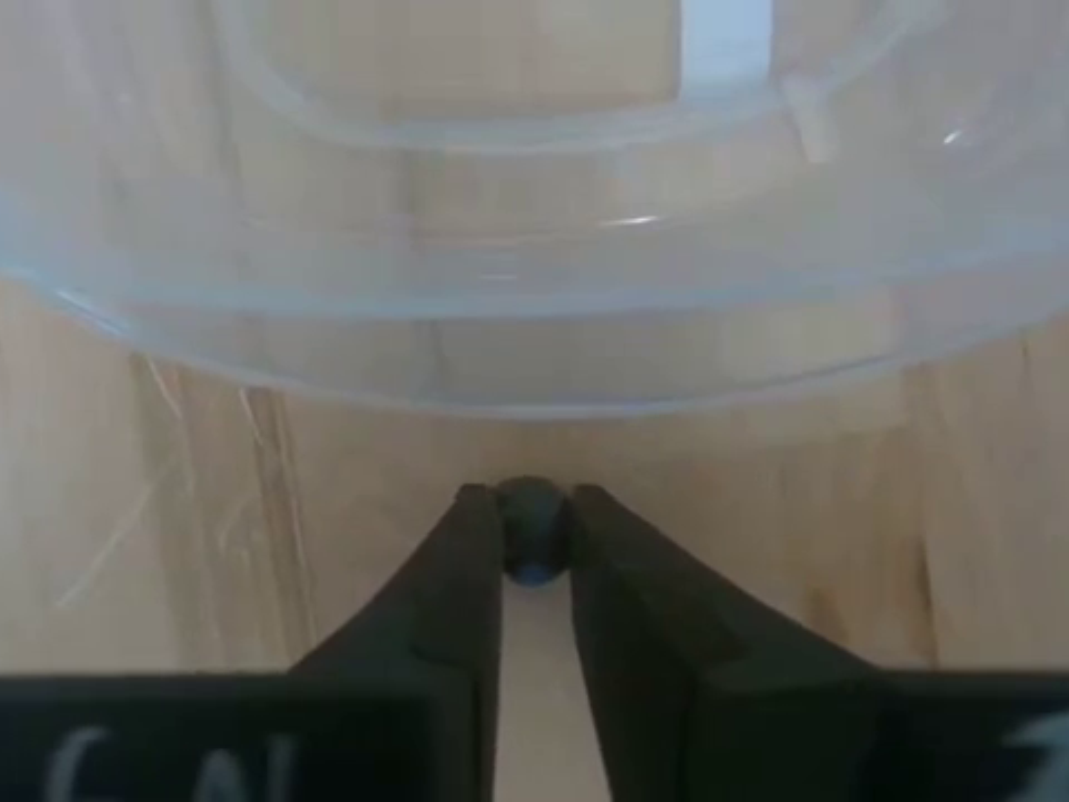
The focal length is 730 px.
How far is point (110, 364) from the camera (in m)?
0.116
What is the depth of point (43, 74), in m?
0.112
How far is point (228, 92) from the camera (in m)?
0.109
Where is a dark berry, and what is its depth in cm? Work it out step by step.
Location: (528, 529)
Edge pixels: (531, 478), (542, 584)
Size in pixels = √((542 - 531)² + (584 - 478)²) = 107 px
Actual size ≈ 1.6 cm
Depth = focal length × actual size / size in pixels = 730 × 1.6 / 107 = 10.9 cm
